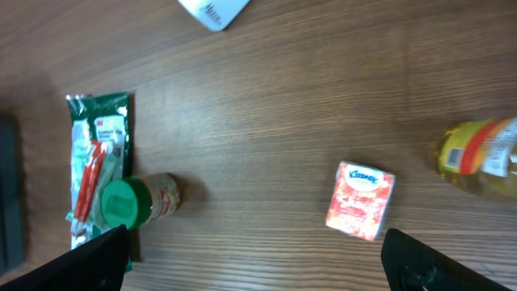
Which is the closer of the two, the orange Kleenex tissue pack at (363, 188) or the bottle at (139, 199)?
the orange Kleenex tissue pack
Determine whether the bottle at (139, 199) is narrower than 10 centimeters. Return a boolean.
true
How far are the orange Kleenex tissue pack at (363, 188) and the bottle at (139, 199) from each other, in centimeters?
about 26.0 centimeters
